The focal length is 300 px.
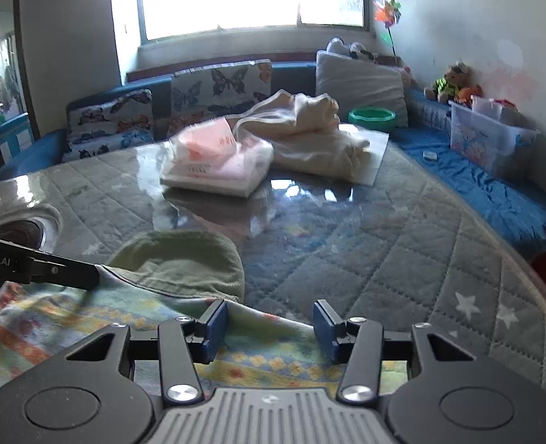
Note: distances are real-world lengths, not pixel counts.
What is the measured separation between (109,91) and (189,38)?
1018mm

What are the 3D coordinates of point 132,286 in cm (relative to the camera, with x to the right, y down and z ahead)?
(-10.5, 4.7, 20.0)

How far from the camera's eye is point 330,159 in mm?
378

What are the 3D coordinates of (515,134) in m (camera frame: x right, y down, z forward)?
(1.109, -0.415, 0.980)

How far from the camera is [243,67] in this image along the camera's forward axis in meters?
1.713

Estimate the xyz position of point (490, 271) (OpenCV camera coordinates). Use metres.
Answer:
(0.201, 0.044, 0.218)

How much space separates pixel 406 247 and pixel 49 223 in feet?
1.508

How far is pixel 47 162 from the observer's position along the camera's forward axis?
1.448m

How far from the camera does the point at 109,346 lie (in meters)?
0.073

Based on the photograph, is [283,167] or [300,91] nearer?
[283,167]

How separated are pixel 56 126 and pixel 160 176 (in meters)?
2.292

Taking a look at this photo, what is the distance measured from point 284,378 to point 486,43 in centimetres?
202.9

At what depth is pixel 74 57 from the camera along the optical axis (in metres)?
1.619

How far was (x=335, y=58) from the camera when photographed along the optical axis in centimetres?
180.3

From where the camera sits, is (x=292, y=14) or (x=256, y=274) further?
(x=292, y=14)

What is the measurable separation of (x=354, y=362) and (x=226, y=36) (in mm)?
2890

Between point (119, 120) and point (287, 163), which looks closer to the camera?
point (287, 163)

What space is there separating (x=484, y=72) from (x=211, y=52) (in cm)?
221.5

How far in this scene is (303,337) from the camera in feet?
0.546

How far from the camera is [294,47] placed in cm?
245.0

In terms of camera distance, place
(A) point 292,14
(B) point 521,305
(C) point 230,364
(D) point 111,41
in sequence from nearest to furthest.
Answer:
(C) point 230,364 < (B) point 521,305 < (D) point 111,41 < (A) point 292,14

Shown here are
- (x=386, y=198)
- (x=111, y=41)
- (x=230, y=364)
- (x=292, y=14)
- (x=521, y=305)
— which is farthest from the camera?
(x=292, y=14)

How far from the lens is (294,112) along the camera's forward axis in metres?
0.462
